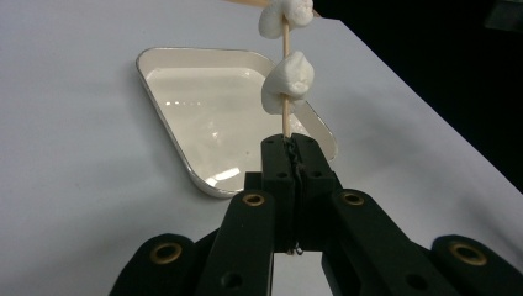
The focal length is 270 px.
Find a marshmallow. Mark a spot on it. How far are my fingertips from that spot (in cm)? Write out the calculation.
Where the fingertips would meet: pixel (284, 166), depth ≈ 11.4 cm
Marshmallow: pixel (289, 78), depth ≈ 13.7 cm
Forward = object depth − fingertip depth = 13.7 − 11.4 = 2.3 cm
Right of the fingertips ≈ 0.5 cm
Down from the fingertips ≈ -4.3 cm
Total distance = √(forward² + right² + down²) = √(2.3² + 0.5² + (-4.3)²) = 4.9 cm
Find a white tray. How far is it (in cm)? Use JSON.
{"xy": [202, 83], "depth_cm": 25.3}
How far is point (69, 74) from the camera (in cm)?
19.7
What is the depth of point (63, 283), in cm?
12.4
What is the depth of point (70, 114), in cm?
17.8
